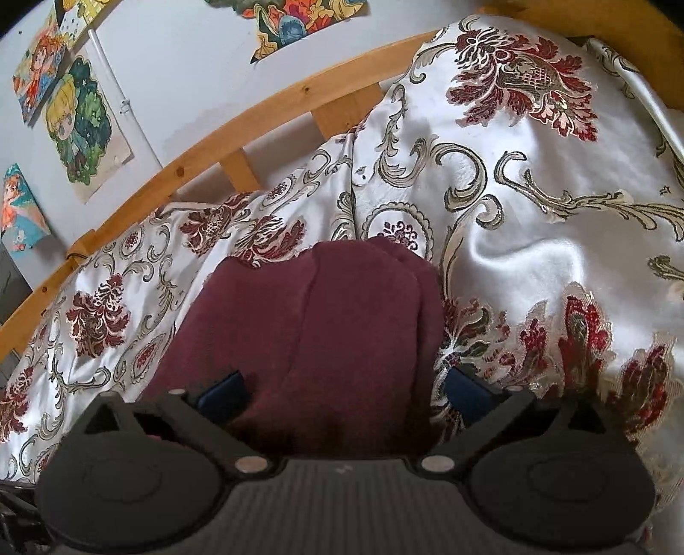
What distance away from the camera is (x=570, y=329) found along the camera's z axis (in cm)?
9.7

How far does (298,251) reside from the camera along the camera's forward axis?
29.5cm

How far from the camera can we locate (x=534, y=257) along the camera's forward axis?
12.6 centimetres

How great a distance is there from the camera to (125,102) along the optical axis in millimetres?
475

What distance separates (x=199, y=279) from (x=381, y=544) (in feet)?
1.273

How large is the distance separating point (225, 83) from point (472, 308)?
0.595m

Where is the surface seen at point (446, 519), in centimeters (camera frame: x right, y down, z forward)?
(1.6, 3.4, 3.8)

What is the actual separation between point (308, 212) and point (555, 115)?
0.249 m

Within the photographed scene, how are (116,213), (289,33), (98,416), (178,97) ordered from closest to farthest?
(98,416)
(289,33)
(178,97)
(116,213)

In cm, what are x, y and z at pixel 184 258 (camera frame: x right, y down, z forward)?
(-27.9, -6.7, 49.9)

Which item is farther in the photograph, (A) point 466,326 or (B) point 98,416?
(A) point 466,326

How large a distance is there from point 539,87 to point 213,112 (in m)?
0.560

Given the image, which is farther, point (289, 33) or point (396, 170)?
point (289, 33)

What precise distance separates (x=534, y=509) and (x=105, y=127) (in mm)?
873

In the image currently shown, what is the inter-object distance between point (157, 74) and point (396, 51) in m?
0.477

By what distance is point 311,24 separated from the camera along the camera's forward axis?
0.402 m

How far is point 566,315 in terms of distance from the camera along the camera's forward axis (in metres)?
0.100

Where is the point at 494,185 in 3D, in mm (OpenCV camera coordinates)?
(96, -72, 181)

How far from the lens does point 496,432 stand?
0.206 feet

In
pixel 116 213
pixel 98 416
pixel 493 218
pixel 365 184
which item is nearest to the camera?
pixel 98 416

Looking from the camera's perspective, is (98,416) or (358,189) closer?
(98,416)

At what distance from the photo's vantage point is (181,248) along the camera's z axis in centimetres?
50.7

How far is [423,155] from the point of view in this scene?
10.09 inches
